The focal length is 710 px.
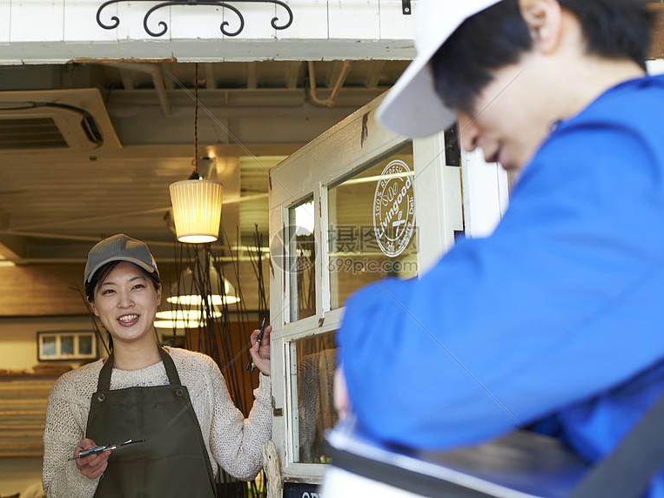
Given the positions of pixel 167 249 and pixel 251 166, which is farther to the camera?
pixel 167 249

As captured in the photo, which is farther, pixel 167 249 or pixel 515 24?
pixel 167 249

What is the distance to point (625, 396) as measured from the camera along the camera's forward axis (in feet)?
2.00

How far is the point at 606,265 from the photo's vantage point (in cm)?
55

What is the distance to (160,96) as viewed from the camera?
423cm

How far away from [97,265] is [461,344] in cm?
227

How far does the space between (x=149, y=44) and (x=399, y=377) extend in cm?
136

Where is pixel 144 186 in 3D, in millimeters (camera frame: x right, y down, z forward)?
(-1676, -558, 6406)

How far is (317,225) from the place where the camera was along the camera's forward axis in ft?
7.51

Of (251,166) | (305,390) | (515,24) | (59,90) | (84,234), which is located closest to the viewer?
(515,24)

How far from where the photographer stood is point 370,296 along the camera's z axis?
653 millimetres

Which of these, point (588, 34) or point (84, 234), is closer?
point (588, 34)

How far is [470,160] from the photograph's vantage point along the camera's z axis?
1624 millimetres

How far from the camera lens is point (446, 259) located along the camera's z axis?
62 cm

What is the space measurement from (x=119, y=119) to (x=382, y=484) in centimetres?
440

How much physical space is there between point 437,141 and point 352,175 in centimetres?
48

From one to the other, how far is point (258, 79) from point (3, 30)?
272cm

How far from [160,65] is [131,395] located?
1970 mm

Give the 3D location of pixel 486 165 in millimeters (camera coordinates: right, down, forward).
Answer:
(352, -190, 1620)

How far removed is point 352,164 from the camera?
2101mm

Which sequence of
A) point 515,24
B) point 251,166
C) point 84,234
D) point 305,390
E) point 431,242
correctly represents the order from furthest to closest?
point 84,234 > point 251,166 > point 305,390 > point 431,242 > point 515,24

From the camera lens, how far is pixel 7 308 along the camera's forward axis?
8507 mm

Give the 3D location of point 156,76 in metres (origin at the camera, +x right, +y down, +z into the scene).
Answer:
(-0.96, -0.94, 3.89)
